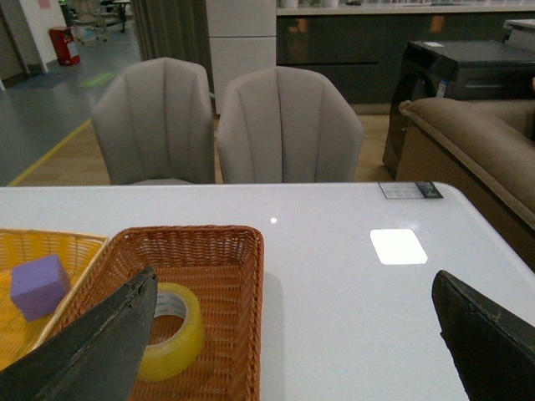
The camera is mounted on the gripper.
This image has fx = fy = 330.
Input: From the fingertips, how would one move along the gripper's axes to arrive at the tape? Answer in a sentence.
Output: The fingertips will meet the tape after a gripper-frame move of 4.9in left, 10.5in down and 6.3in forward.
